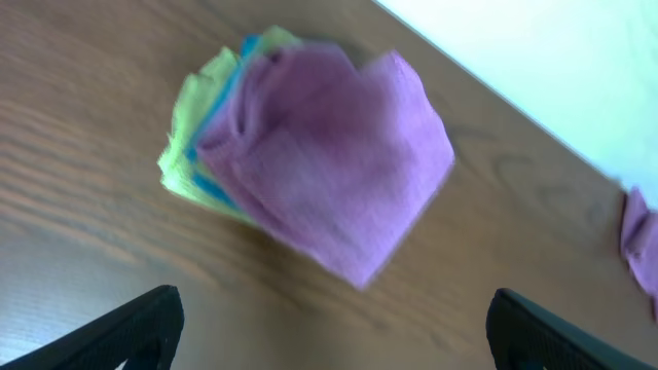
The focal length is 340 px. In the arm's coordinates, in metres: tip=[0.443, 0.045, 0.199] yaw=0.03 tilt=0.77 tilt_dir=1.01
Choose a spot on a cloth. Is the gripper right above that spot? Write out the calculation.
Cloth: at (325, 149)
Going straight down, the gripper lands at: (209, 261)
Error right in the image ~ 0.046 m
Error up in the image ~ 0.074 m
Image right, in the arm's axes = (cos(yaw), sin(yaw)) = (cos(0.03), sin(0.03)) = (1.000, 0.030)
Image up, in the arm's axes = (-sin(yaw), cos(yaw)) = (-0.030, 1.000)
Move = error right * image right + error up * image up = 0.046 * (1.000, 0.030) + 0.074 * (-0.030, 1.000) = (0.044, 0.075) m
Goal = tip + move = (0.443, 0.045) + (0.044, 0.075) = (0.487, 0.120) m
Length of the move = sqrt(0.044**2 + 0.075**2) = 0.087 m
Lined up (within 0.02 m)? 0.087 >= 0.02, so no
